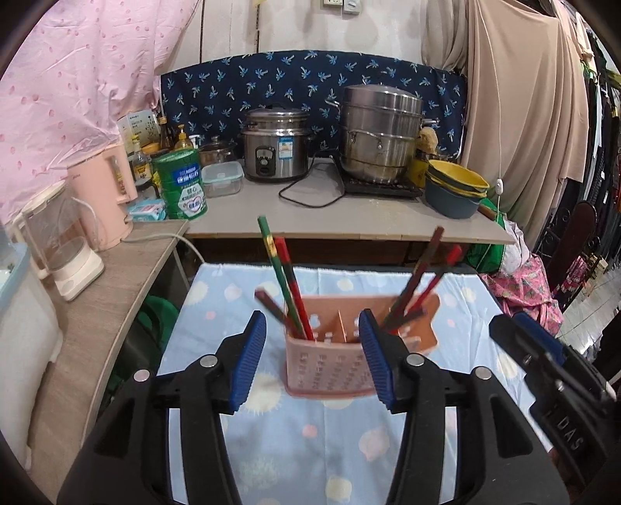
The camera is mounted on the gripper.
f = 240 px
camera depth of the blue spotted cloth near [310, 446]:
22.8 cm
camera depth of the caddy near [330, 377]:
24.8 cm
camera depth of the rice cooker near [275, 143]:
72.2 cm
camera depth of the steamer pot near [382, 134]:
63.2 cm
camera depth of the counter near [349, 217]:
64.9 cm
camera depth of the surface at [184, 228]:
54.0 cm
